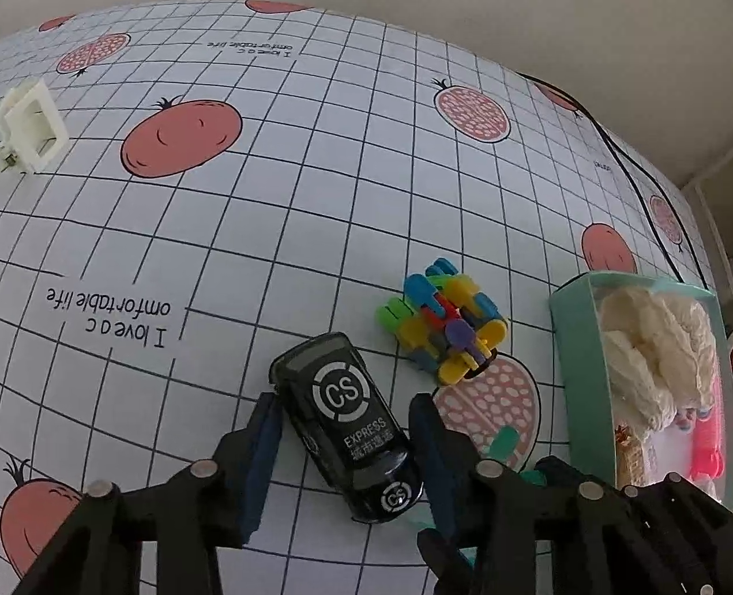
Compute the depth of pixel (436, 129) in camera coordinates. It's about 0.209 m away.
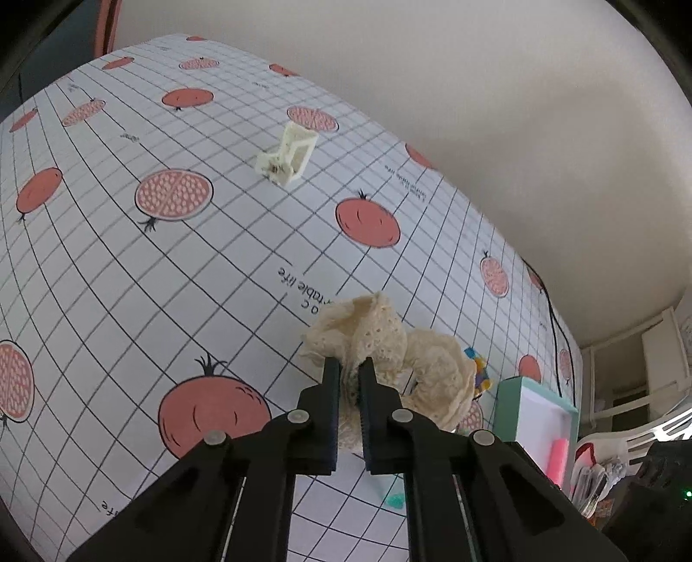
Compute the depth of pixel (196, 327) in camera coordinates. It's about 0.151 m away.
